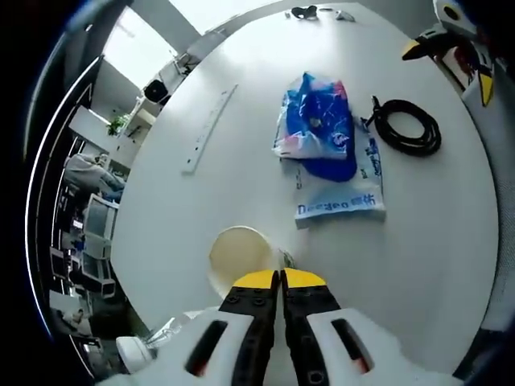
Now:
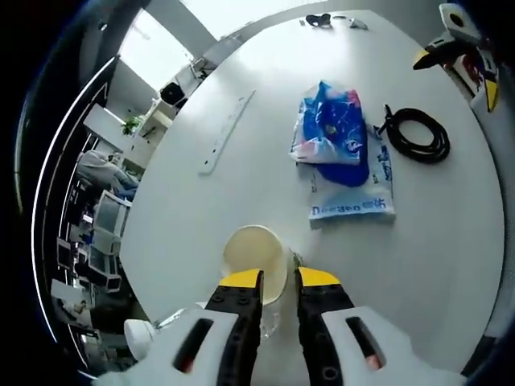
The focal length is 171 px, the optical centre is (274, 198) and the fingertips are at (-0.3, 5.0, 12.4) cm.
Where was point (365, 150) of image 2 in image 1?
[352, 144]
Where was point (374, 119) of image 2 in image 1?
[361, 111]
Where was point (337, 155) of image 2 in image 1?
[323, 149]
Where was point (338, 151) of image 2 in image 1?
[323, 145]
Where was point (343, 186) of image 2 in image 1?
[330, 182]
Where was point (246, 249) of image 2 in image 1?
[233, 251]
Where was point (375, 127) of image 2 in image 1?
[362, 119]
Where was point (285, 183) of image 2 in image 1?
[269, 180]
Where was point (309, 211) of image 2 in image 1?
[295, 211]
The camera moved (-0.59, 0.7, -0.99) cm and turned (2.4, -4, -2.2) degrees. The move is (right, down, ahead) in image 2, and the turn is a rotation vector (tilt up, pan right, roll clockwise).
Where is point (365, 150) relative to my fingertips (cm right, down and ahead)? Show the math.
Match in image 1: (352, 144)
Lens distortion: too large to triangulate
Depth: about 20.4 cm
Right of the camera: about 12.6 cm
Down from the camera: about -6.5 cm
From the fingertips = (right, down, depth) - fingertips = (12.6, -6.5, 20.4) - (-0.3, 5.0, 12.4) = (12.9, -11.5, 8.0) cm
If I closed now, would that point be between the fingertips? no
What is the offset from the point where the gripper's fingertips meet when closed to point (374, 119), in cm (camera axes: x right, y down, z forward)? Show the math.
Match in image 1: (361, 111)
Lens distortion: too large to triangulate
Depth: about 22.4 cm
Right of the camera: about 16.6 cm
Down from the camera: about -13.0 cm
From the fingertips = (right, down, depth) - fingertips = (16.6, -13.0, 22.4) - (-0.3, 5.0, 12.4) = (16.9, -18.0, 10.0) cm
If I closed now, would that point be between the fingertips? no
